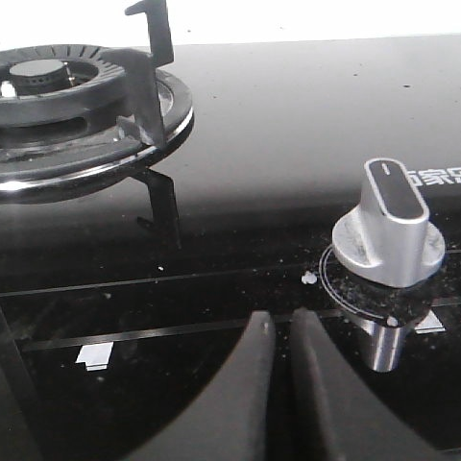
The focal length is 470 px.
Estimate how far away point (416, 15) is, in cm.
59.6
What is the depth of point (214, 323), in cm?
17.7
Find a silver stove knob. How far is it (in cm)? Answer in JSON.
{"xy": [386, 242], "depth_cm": 16.3}
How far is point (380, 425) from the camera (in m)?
0.069
